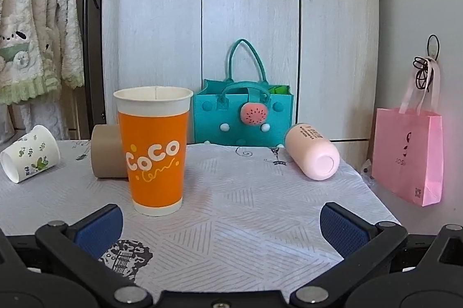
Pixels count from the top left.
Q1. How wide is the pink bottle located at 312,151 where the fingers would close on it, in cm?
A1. 6 centimeters

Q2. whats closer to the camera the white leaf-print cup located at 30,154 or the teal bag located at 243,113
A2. the white leaf-print cup

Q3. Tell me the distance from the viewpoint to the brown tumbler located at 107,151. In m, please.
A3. Around 0.38 meters.

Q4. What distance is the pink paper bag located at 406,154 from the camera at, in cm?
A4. 80 centimeters.

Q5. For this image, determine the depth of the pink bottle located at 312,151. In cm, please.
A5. Maybe 41 centimeters.

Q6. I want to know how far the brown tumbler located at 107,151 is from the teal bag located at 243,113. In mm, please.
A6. approx 531 millimeters

